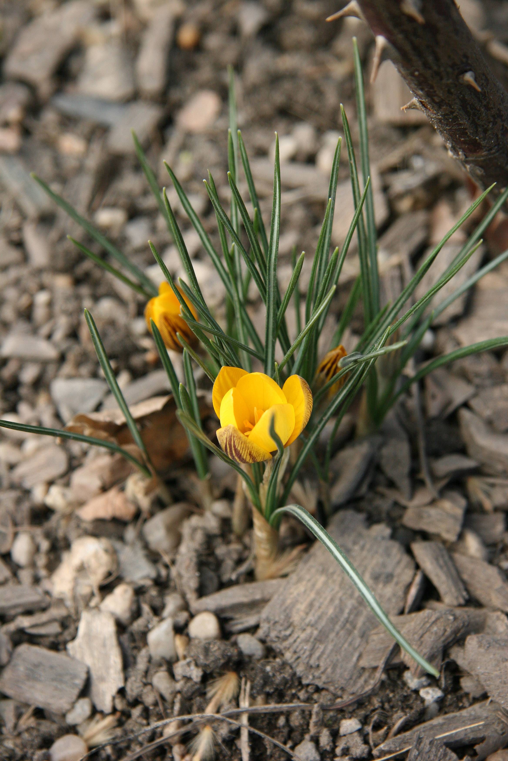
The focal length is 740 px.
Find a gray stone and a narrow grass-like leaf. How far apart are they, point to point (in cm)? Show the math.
Gray stone: at (99, 656), depth ≈ 32.2 cm
Narrow grass-like leaf: at (366, 174), depth ≈ 31.0 cm
Gap in the image plane ≈ 23.5 cm
Depth gap = 32.2 - 31.0 = 1.2 cm
Total distance = √(gap in the image plane² + depth gap²) = √(23.5² + 1.2²) = 23.5 cm
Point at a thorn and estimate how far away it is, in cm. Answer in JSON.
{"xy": [378, 55], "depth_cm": 25.7}
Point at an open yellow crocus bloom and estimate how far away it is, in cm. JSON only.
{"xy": [258, 412], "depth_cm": 26.8}
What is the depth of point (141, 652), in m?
0.321
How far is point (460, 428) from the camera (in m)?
0.369
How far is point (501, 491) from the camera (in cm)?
34.9
